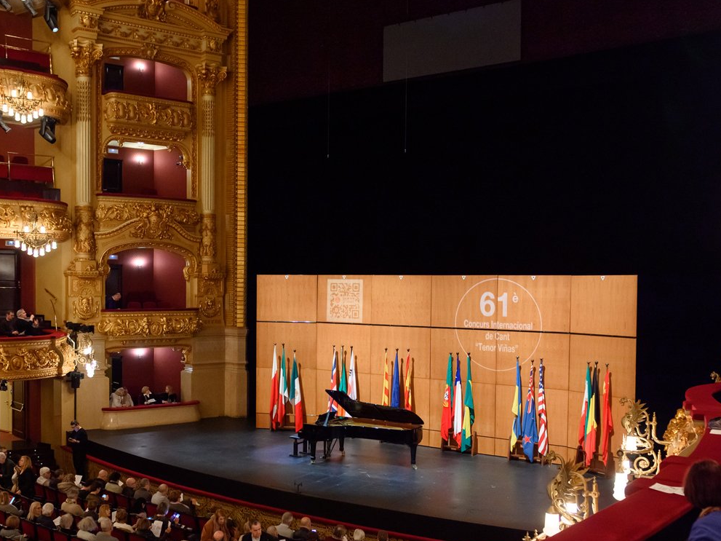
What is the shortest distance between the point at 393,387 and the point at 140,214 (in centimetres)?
741

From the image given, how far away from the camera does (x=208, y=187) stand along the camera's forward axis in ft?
66.5

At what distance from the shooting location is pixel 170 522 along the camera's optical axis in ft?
33.3

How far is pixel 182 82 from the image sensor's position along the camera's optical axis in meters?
21.6

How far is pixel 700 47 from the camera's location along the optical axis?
14.6 m

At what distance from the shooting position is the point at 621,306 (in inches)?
612

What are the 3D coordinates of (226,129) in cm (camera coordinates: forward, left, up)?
(2096, 356, 372)

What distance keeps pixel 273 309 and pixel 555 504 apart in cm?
1481

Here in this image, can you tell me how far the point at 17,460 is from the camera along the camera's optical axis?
54.9 feet

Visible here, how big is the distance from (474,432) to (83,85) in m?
11.9

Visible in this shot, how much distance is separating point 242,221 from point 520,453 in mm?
9251

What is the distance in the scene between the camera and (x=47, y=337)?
1685 centimetres

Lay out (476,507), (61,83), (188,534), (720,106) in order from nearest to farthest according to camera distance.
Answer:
(188,534) < (476,507) < (720,106) < (61,83)

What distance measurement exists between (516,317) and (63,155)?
11.1 m

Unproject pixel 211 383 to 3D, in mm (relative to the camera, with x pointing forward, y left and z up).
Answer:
(20329, 3912, -2960)

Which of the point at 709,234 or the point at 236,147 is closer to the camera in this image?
the point at 709,234

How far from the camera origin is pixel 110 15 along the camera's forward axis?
61.5ft

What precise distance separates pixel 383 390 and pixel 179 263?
6.85 m

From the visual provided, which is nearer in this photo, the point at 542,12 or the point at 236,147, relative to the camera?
the point at 542,12

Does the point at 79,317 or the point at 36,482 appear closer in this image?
the point at 36,482

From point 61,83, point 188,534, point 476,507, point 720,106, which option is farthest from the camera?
point 61,83

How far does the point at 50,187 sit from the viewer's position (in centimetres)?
1787

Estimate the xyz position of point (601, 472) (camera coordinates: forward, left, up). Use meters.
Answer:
(15.10, -4.44, -3.76)
